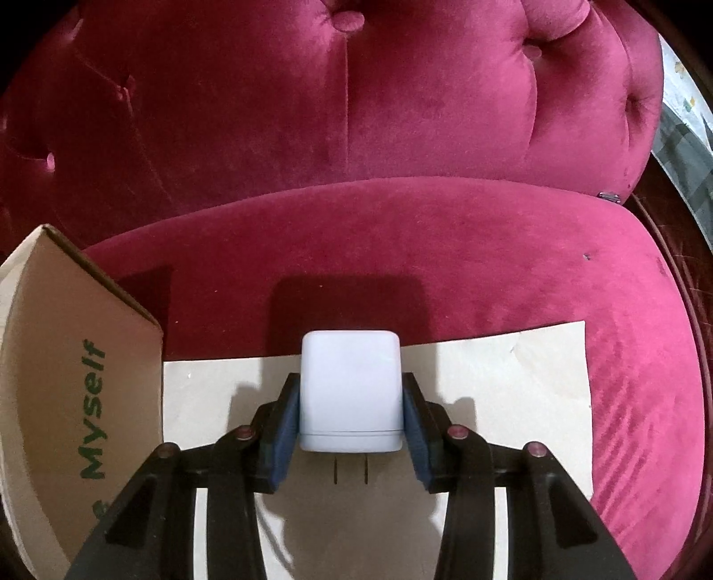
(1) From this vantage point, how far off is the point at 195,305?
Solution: That's 6.6 in.
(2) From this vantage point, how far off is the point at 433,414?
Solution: That's 3.4 in.
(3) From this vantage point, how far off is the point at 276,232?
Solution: That's 7.6 in.
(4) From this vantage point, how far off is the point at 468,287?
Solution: That's 6.4 in.
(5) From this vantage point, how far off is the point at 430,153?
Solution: That's 8.3 in.
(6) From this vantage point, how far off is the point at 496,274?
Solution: That's 6.5 in.
